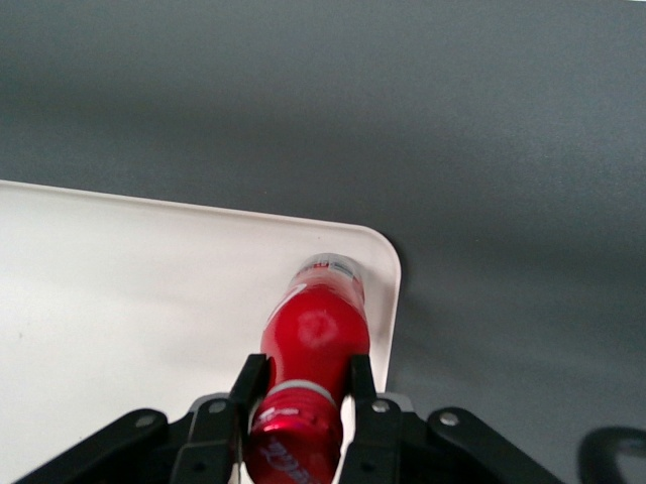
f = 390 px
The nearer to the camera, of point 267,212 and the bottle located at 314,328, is the bottle located at 314,328.
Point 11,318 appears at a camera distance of 0.32 m.
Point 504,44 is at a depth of 0.28 m.
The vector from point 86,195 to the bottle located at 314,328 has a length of 0.26 m.
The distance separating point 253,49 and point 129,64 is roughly 0.10 m.
